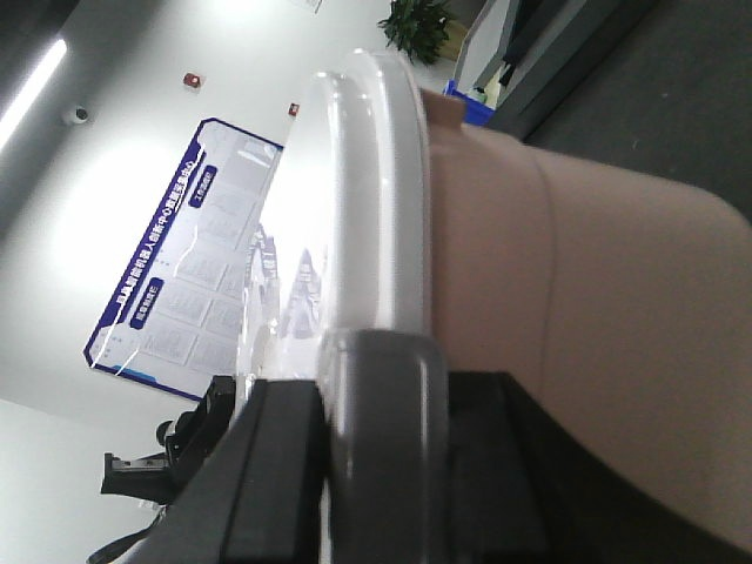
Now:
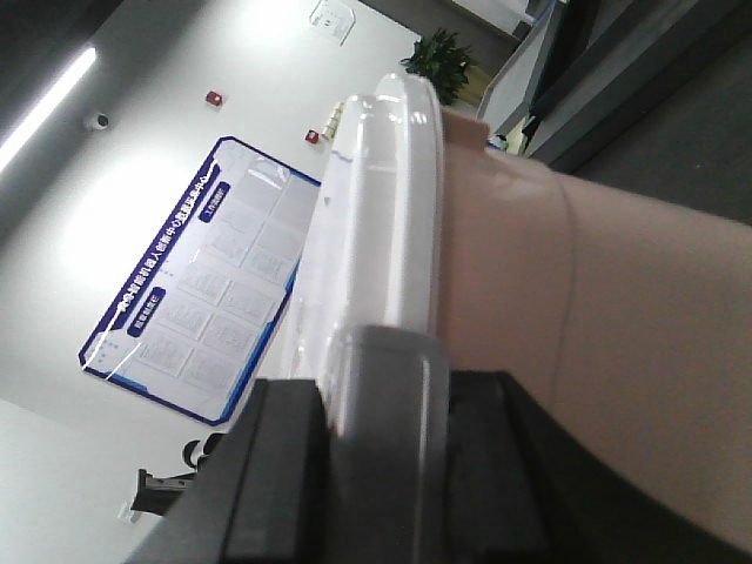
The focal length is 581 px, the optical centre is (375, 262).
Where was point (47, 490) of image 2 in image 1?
[68, 486]
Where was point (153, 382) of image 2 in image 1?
[161, 372]
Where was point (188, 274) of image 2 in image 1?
[184, 261]
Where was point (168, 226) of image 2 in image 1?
[159, 215]
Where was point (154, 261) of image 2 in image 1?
[149, 252]
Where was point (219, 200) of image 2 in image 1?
[207, 184]
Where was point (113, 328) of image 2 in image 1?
[115, 322]
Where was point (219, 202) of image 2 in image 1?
[207, 186]
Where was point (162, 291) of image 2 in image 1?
[160, 282]
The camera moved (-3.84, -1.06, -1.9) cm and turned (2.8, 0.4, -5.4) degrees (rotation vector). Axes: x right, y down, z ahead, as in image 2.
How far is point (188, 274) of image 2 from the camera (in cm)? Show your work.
Same point in image 1: (184, 261)
Lens distortion: small
With the camera's turn undone = (184, 261) rotated by (-2.8, -0.4, 5.4) degrees = (179, 271)
Disparity in x = 179 - 188 = -9 px, too small to triangulate
Estimated depth ~ 274.7 cm
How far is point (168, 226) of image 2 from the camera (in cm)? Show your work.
Same point in image 1: (159, 215)
Lens distortion: small
With the camera's turn undone = (159, 215) rotated by (-2.8, -0.4, 5.4) degrees = (159, 223)
Disparity in x = 159 - 168 = -9 px, too small to triangulate
Estimated depth ~ 277.3 cm
